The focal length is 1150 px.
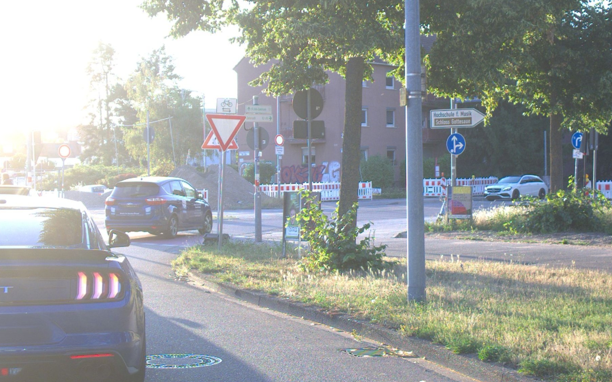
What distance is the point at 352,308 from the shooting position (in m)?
12.2

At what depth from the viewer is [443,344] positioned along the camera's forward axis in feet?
31.9

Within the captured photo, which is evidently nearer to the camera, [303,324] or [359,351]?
[359,351]

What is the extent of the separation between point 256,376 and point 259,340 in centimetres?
198

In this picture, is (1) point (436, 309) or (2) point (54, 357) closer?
(2) point (54, 357)

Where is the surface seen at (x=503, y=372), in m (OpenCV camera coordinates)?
(1.45, 1.32, 8.44)

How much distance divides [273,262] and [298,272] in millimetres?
2284

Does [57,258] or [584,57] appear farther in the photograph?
[584,57]

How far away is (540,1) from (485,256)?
7359 mm

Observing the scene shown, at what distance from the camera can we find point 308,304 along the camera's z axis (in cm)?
1294

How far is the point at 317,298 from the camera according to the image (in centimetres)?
1330

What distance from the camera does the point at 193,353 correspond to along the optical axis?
10.1 m

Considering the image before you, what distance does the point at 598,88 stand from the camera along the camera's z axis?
27.0 metres

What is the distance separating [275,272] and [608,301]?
613cm

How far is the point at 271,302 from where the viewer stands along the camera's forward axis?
45.4 ft

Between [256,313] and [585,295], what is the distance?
3.83 m

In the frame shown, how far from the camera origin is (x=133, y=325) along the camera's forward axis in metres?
7.19

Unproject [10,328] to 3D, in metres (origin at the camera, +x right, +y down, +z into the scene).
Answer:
(-1.76, 0.82, 6.86)

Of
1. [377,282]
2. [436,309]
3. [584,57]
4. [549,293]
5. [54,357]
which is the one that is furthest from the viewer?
[584,57]

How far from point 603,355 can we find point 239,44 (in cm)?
1362

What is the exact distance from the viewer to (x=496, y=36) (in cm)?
1582

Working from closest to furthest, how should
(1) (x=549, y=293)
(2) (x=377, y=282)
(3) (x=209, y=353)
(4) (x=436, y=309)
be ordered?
1. (3) (x=209, y=353)
2. (4) (x=436, y=309)
3. (1) (x=549, y=293)
4. (2) (x=377, y=282)

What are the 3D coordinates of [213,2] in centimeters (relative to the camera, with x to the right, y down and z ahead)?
(-150, -303, 1862)
